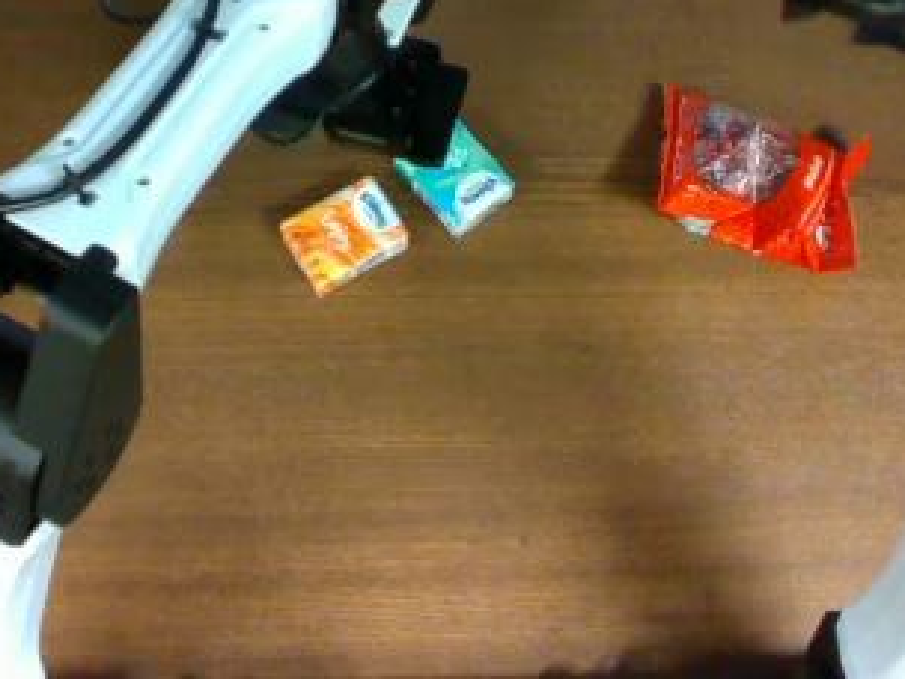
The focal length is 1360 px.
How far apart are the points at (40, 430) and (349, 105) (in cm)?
30.2
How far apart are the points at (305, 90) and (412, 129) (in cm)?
6.5
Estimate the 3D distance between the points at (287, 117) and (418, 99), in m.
0.07
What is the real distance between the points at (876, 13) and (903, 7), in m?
0.01
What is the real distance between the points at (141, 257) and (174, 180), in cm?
3.5
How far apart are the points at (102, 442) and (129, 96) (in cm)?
13.4
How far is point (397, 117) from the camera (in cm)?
76.5
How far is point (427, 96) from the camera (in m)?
0.77
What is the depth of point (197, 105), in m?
0.54
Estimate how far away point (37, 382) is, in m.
0.49
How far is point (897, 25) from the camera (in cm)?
71.1
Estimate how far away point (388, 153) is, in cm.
77.5
